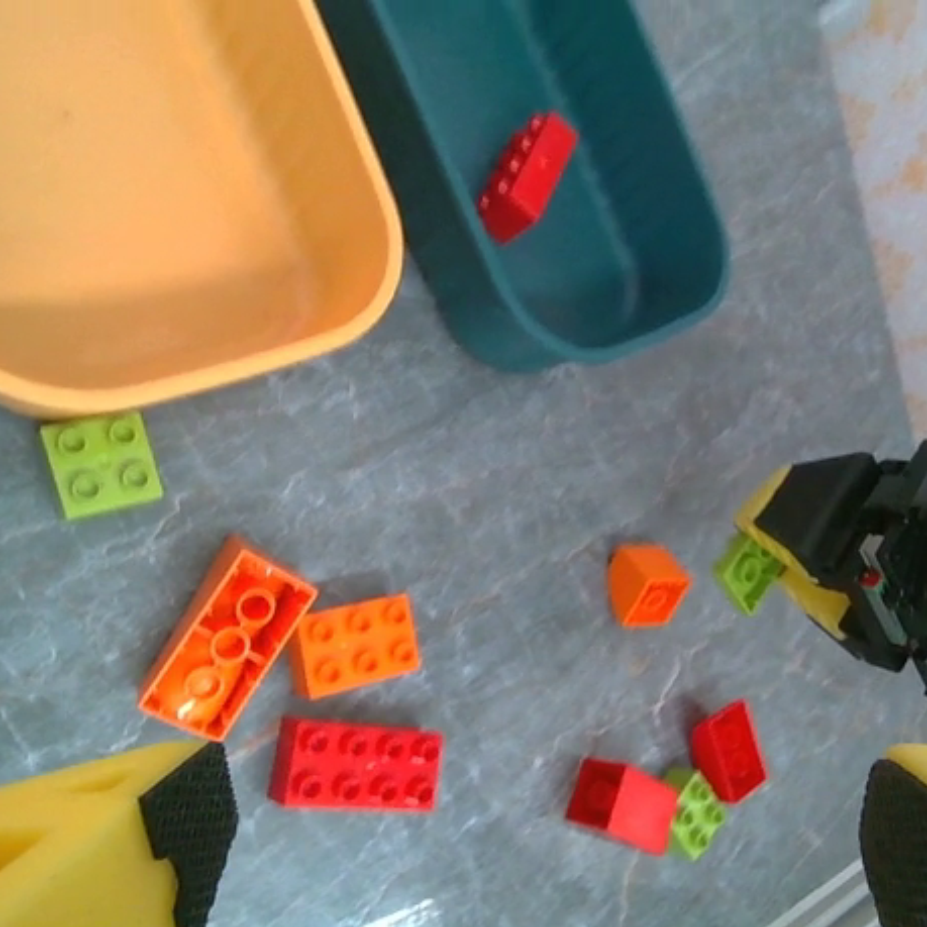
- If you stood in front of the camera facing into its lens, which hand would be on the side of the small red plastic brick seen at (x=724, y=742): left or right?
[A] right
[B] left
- [B] left
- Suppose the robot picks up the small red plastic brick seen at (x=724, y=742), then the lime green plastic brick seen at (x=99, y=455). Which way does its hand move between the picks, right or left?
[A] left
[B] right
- [A] left
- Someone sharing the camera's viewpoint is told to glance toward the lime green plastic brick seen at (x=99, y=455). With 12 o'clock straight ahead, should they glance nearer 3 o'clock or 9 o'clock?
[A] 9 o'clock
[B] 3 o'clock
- [A] 9 o'clock
